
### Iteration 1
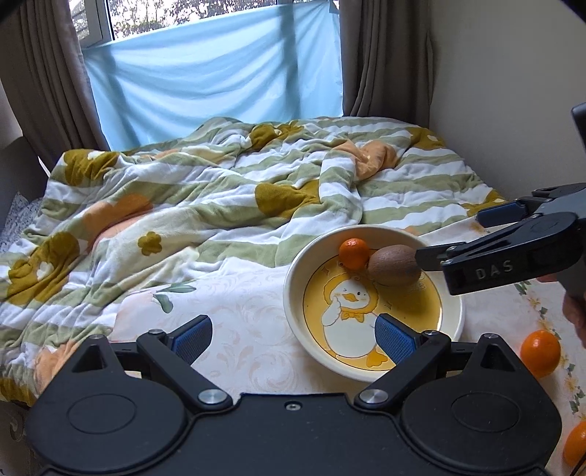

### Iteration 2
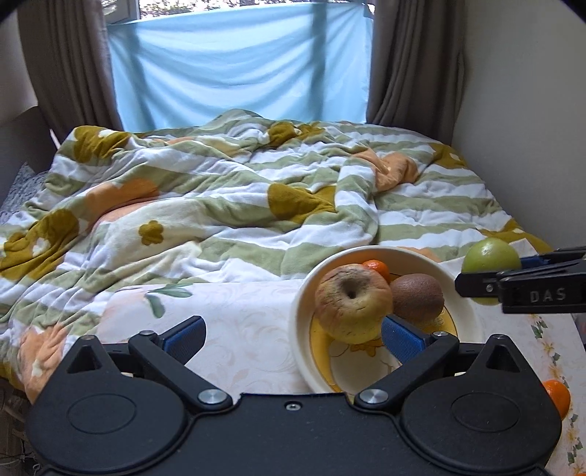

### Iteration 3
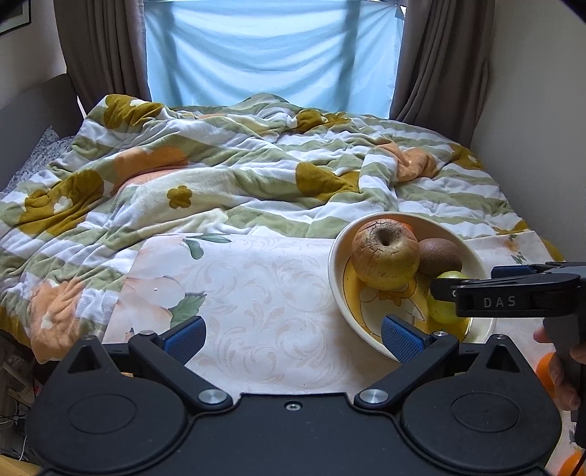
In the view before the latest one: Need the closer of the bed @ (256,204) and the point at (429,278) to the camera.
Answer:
The point at (429,278).

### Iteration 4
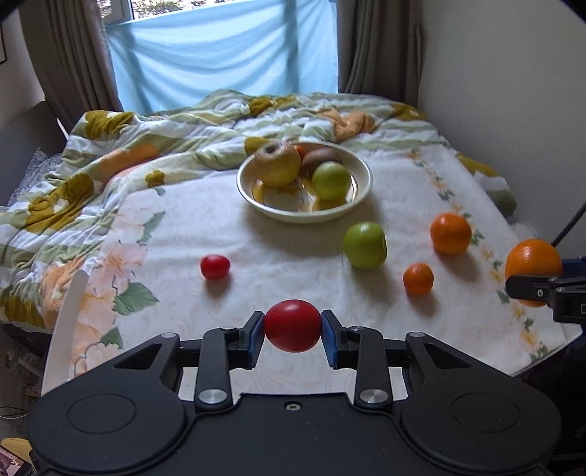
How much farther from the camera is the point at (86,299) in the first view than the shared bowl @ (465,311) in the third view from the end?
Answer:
30.6 centimeters.

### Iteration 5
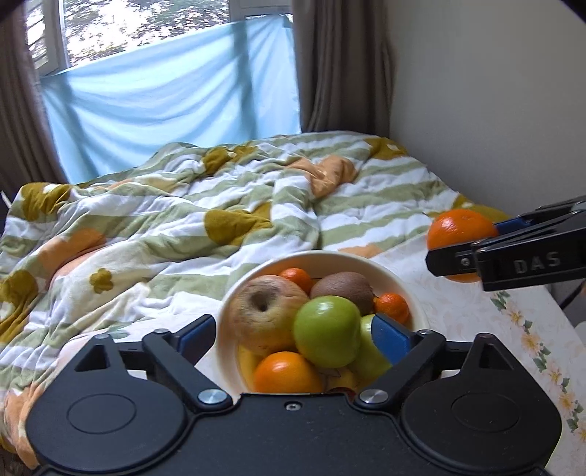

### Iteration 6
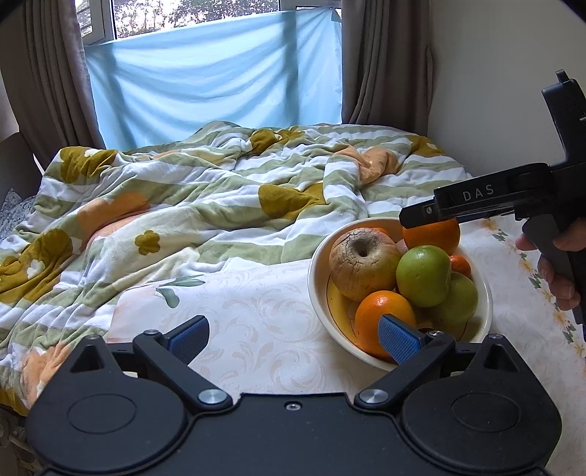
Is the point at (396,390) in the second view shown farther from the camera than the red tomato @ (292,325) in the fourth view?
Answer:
No.
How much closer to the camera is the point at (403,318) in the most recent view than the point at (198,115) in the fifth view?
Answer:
96.9 centimeters.
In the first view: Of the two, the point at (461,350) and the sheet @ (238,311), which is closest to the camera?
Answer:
The point at (461,350).
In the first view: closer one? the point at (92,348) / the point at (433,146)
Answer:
The point at (92,348).
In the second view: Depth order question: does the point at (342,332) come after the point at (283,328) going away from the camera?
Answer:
No.
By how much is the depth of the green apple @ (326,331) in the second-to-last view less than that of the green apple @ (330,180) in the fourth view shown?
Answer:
17.4 centimeters.
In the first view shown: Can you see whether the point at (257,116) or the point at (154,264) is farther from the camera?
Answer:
The point at (257,116).
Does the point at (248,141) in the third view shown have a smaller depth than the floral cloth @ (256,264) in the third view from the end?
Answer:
No.
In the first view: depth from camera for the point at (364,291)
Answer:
About 30.3 centimeters.
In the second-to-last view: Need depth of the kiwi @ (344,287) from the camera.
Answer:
About 24.7 centimeters.
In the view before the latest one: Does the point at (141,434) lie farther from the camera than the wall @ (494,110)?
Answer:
No.
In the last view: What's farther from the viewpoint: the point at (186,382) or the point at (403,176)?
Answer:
The point at (403,176).
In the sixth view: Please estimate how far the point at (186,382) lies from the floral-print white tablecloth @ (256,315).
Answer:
About 20.6 centimeters.
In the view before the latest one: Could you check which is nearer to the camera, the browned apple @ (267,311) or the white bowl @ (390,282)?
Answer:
The browned apple.
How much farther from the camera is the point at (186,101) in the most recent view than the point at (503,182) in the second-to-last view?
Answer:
45.9 centimeters.
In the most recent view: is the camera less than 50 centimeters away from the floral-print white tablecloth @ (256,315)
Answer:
Yes.
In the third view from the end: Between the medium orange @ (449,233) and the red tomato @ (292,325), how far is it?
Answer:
About 26.0 centimeters.
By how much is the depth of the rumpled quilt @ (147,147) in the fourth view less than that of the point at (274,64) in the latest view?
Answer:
29.5 centimeters.
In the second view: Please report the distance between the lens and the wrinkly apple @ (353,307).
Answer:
About 21.4 centimeters.
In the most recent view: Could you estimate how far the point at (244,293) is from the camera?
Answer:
About 29.1 centimeters.
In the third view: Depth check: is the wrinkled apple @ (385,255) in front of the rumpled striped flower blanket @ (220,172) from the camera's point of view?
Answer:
Yes.
